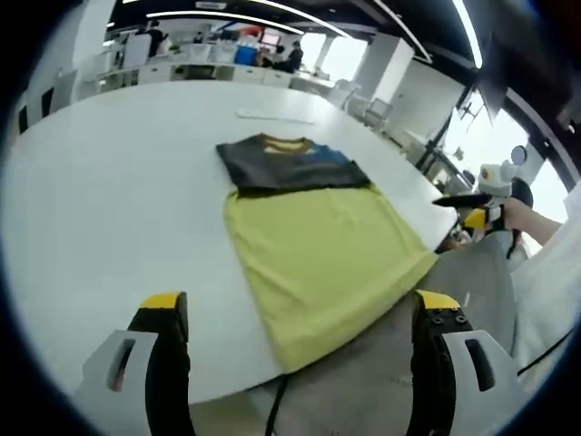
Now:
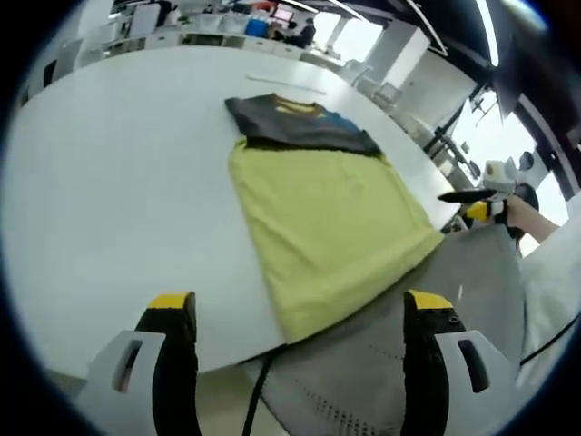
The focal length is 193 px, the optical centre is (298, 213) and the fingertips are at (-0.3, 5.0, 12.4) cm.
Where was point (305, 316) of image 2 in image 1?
[300, 349]
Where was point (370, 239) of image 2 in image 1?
[360, 273]
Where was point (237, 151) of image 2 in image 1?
[230, 202]
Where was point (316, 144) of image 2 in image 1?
[304, 185]
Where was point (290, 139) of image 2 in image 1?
[279, 183]
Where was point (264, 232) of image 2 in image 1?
[260, 281]
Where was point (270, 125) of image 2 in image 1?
[260, 171]
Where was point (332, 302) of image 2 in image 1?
[325, 336]
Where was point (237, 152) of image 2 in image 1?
[230, 203]
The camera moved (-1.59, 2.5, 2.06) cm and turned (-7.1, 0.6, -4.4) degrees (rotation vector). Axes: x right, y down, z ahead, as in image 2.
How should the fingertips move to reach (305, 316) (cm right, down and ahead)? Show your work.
Same point in image 1: (300, 349)
Lens distortion: too large to triangulate
Estimated depth ~ 15.1 cm
Right of the camera ~ 0.6 cm
Down from the camera ~ 9.0 cm
Offset = (right, down, depth) - fingertips = (0.6, 9.0, 15.1) - (-0.3, 5.0, 12.4) = (0.9, 4.0, 2.7) cm
Would closing now pinch that exact spot? no
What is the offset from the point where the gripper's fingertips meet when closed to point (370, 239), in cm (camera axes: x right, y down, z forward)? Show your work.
Same point in image 1: (360, 273)
Lens distortion: small
With the camera's turn undone = (360, 273) rotated by (7.1, -0.6, 4.4) degrees = (352, 252)
Parallax in x = 352 - 370 = -18 px
Pixels from centre = 352 - 298 = 54 px
Depth = (focal length * move right - pixels from centre * move ahead) / parallax = (193 * (-1.59) - 54 * 2.06) / (-18) = (-306.87 - 111.24) / (-18) = -418.11 / (-18) = 23.2 cm
Right of the camera ~ 9.2 cm
Down from the camera ~ 3.3 cm
Offset = (right, down, depth) - fingertips = (9.2, 3.3, 23.2) - (-0.3, 5.0, 12.4) = (9.5, -1.7, 10.8) cm
Would closing now pinch that exact spot? no
